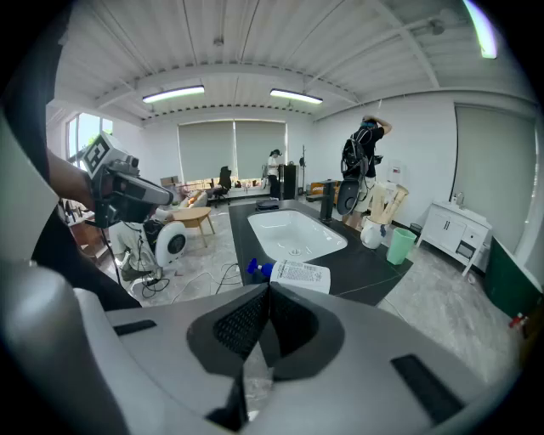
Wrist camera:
Distance from camera to the surface at (281, 149) minus distance to the bottle @ (297, 274): what is it in feet? Roughly is fine. Say it as you would aloud. -> Twelve feet
Which lies at the greater depth: the surface at (288, 161) or the surface at (360, 224)? -> The surface at (288, 161)
Could you estimate how far the surface at (335, 255) is from the camera in feet? Roughly is fine. Say it as you would aloud. -> One foot
quick check: the surface at (289, 124) or the surface at (387, 208) closer to cam? -> The surface at (387, 208)
Estimate the distance between the camera and the surface at (187, 274). Measure in feet. Roughly is fine. Say it as you would aloud. -> Four feet
